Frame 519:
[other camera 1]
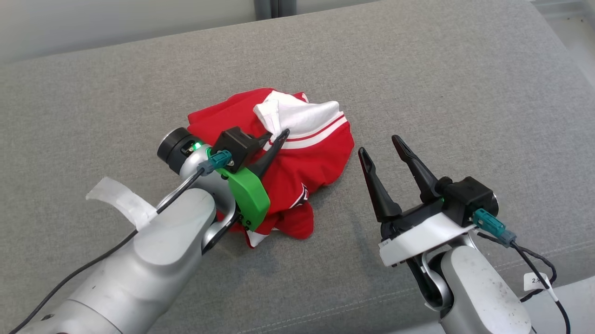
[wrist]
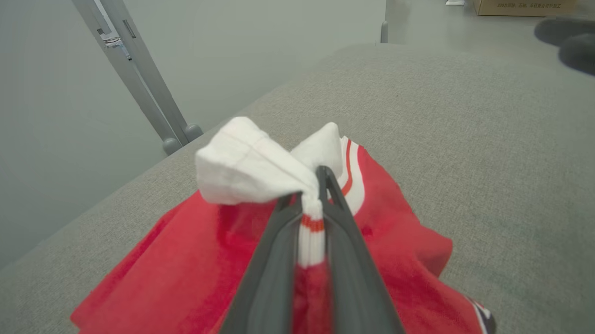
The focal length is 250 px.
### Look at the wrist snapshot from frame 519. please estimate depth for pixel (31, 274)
233 millimeters.

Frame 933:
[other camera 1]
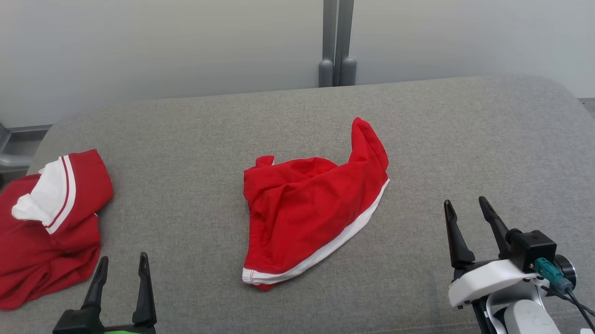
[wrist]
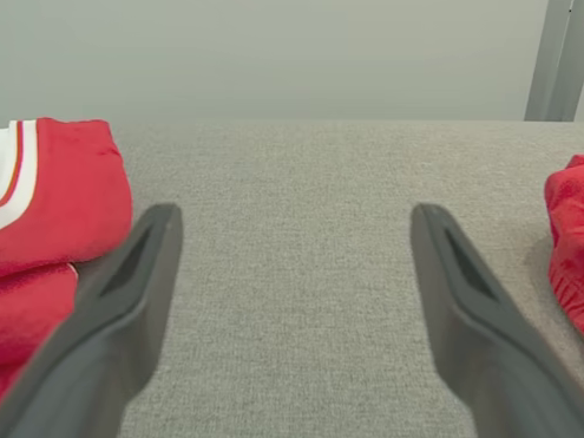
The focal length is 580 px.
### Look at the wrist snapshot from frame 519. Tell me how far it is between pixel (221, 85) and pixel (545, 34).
roughly 680 millimeters

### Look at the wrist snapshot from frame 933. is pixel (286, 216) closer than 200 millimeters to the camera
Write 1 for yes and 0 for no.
0

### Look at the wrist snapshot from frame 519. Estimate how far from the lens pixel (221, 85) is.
Close to 678 millimeters.

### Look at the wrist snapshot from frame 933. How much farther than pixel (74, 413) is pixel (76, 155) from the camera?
Looks like 276 millimeters.

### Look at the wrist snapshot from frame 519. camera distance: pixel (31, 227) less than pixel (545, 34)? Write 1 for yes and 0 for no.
0

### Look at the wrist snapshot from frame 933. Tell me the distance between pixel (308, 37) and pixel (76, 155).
Somewhere around 508 millimeters.

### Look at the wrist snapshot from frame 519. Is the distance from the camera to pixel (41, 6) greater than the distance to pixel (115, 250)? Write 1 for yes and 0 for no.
1

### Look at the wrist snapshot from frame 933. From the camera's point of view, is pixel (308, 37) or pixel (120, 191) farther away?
My answer is pixel (308, 37).

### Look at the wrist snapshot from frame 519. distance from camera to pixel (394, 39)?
Roughly 1483 millimeters.

